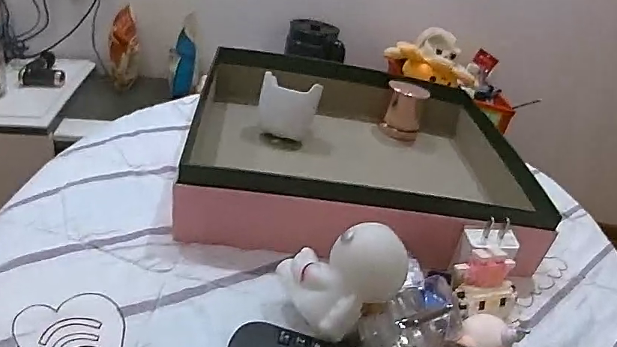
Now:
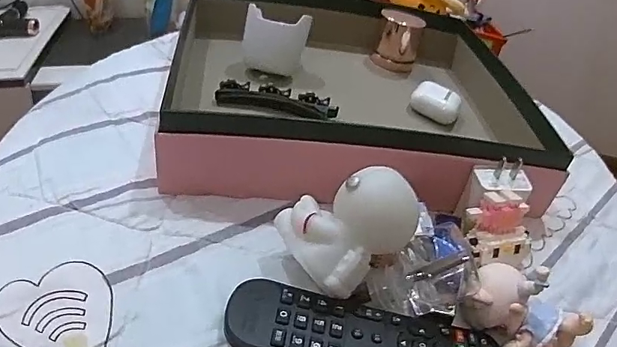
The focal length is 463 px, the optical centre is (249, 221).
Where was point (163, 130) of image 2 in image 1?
[181, 182]
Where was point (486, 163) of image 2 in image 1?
[477, 223]
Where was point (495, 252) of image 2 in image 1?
[481, 304]
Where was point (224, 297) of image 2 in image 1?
[227, 336]
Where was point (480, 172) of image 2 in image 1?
[470, 231]
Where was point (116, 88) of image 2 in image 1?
[138, 142]
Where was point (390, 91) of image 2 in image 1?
[394, 157]
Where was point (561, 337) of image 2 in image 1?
out of view
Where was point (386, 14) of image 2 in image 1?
[393, 85]
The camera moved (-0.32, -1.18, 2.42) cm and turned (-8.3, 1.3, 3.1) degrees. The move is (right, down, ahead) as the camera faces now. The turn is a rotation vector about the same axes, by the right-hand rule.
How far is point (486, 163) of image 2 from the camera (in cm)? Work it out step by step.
Same point in image 1: (477, 223)
Lens distortion: too large to triangulate
Depth ≈ 26.3 cm
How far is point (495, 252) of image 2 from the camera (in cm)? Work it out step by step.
Same point in image 1: (481, 304)
Lens distortion: too large to triangulate
Depth ≈ 24.3 cm
